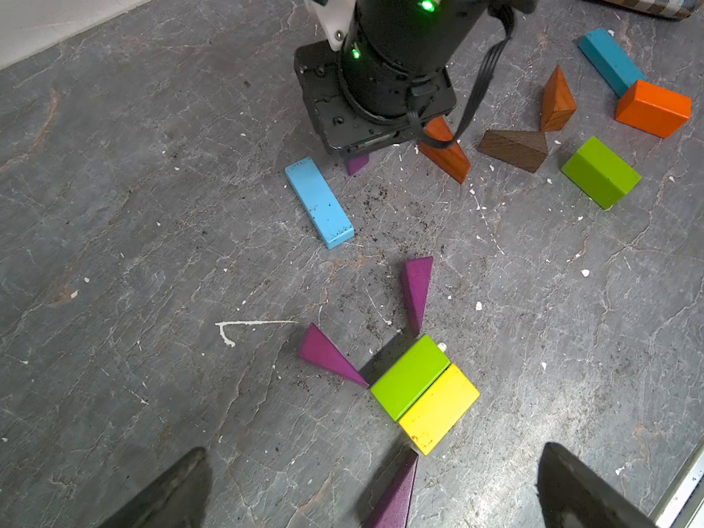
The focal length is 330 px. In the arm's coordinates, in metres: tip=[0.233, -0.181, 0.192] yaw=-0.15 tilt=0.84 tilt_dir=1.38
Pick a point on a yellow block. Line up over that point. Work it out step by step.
Yellow block: pixel (443, 404)
Spot straight below the gripper: (365, 438)
Offset right in the picture ≈ 0.057 m
Offset up in the picture ≈ 0.022 m
Picture right, in the arm's axes = (cos(yaw), sin(yaw)) = (cos(-0.15), sin(-0.15)) = (0.989, -0.149)
Picture up, in the arm's axes = (-sin(yaw), cos(yaw)) = (0.149, 0.989)
Move = offset right × picture right + offset up × picture up = 0.057 × (0.989, -0.149) + 0.022 × (0.149, 0.989) = (0.060, 0.013) m
New position = tip + move = (0.233, -0.181) + (0.060, 0.013) = (0.293, -0.168) m
Distance to move = √(0.060² + 0.013²) = 0.061 m
Lined up to begin with (within 0.02 m)? 0.061 ≥ 0.02, so no
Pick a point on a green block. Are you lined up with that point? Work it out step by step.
Green block: pixel (597, 170)
Spot straight below the gripper: (365, 438)
Offset right in the picture ≈ 0.223 m
Offset up in the picture ≈ 0.220 m
Picture right, in the arm's axes = (cos(yaw), sin(yaw)) = (cos(-0.15), sin(-0.15)) = (0.989, -0.149)
Picture up, in the arm's axes = (-sin(yaw), cos(yaw)) = (0.149, 0.989)
Move = offset right × picture right + offset up × picture up = 0.223 × (0.989, -0.149) + 0.220 × (0.149, 0.989) = (0.253, 0.184) m
New position = tip + move = (0.233, -0.181) + (0.253, 0.184) = (0.486, 0.003) m
Distance to move = √(0.253² + 0.184²) = 0.313 m
Lined up (within 0.02 m)? 0.313 ≥ 0.02, so no
